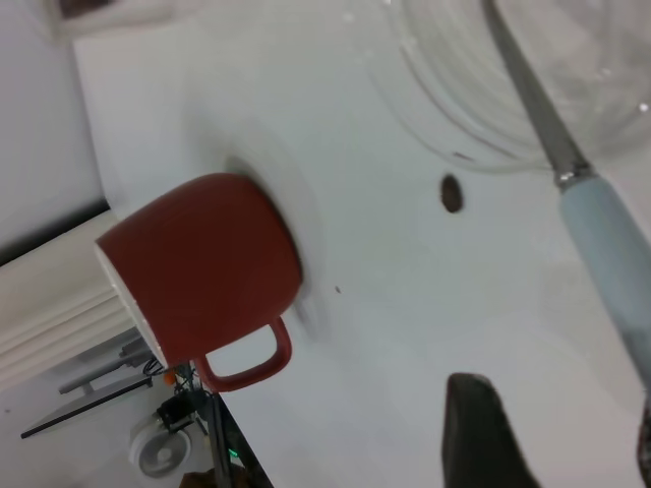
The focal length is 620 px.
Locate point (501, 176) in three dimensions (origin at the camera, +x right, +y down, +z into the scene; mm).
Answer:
(51, -21, 174)

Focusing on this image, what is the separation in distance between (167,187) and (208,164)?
144 millimetres

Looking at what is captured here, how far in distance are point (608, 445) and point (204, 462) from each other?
335.4 centimetres

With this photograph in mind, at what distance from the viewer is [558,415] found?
20.8cm

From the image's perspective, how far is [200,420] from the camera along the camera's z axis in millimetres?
2736

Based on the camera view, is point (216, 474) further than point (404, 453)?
Yes

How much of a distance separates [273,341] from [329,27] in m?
0.32

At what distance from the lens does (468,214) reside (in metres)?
0.20

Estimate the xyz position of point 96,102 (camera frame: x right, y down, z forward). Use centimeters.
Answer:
(-23.1, -15.2, 64.1)

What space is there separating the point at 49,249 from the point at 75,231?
49mm

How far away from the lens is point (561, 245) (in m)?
0.17

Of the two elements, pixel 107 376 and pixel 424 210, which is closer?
pixel 424 210

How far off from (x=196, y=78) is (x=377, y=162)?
16.1 centimetres

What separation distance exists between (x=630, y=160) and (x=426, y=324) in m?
0.13

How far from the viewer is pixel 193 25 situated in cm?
31.0

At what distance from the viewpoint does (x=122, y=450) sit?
3102mm

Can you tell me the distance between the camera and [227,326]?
0.33 meters

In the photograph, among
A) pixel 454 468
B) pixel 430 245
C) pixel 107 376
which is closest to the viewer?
pixel 454 468

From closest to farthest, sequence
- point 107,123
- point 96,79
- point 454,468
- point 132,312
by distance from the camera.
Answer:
point 454,468 → point 132,312 → point 96,79 → point 107,123

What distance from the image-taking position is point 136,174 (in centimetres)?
63.6

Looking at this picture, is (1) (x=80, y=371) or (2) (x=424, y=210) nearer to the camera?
(2) (x=424, y=210)

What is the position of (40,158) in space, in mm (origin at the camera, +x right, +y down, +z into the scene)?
(-363, -119, 807)

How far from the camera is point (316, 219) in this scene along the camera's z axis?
0.30 metres
